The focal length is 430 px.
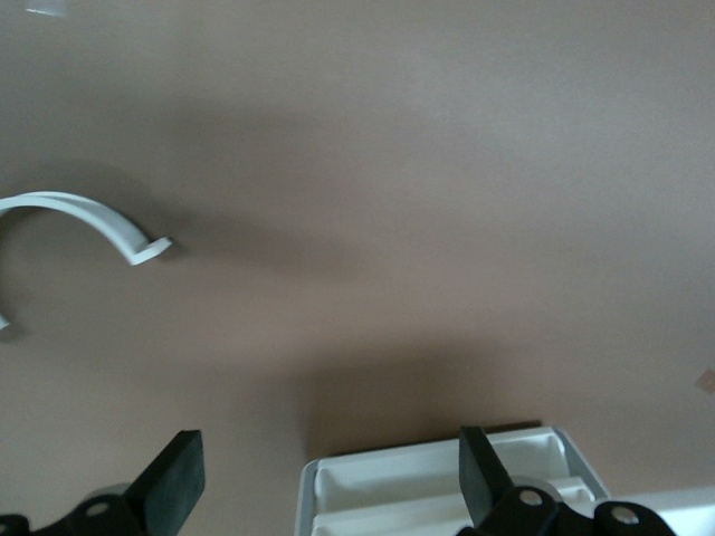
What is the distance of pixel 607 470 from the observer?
1.622 ft

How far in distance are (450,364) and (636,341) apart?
19.0 cm

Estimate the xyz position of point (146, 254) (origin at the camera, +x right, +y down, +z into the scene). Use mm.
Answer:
(-172, -15, 346)

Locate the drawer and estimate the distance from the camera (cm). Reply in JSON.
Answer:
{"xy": [447, 481], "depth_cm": 44.5}

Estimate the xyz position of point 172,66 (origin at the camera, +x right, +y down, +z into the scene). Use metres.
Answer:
(-0.140, -0.154, 0.320)

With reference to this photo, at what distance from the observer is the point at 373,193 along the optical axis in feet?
1.194

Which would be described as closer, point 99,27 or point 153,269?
point 99,27

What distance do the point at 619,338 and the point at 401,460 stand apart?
0.828ft

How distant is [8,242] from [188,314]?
6.13 inches

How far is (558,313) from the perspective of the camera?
41.6cm

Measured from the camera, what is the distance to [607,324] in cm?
42.4

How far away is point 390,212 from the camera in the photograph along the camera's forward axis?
37.0 centimetres

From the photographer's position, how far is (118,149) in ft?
1.110

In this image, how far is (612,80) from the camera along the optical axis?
343 mm

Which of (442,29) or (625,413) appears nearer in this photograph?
(442,29)

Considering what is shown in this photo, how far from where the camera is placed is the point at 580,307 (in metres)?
0.415

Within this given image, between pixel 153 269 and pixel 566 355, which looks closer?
pixel 153 269

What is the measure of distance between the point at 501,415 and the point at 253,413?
0.848ft
